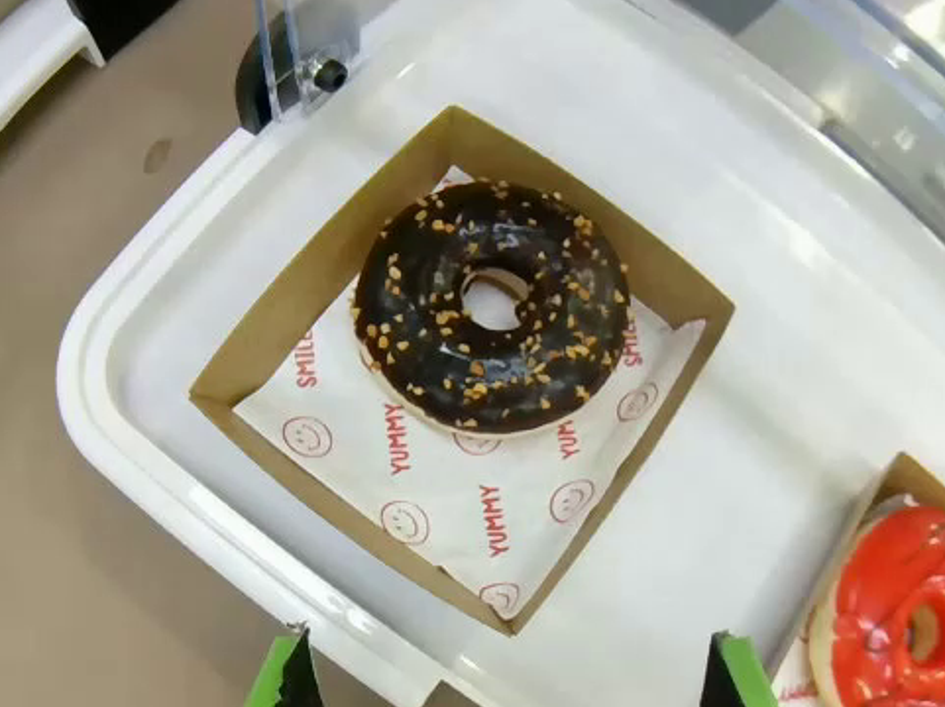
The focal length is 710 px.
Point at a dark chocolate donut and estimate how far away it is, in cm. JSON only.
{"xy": [476, 380], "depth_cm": 21.9}
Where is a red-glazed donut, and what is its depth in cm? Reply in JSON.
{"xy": [902, 635], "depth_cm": 22.9}
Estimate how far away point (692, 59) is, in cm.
29.2
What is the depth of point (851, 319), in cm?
28.5
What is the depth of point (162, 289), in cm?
22.8
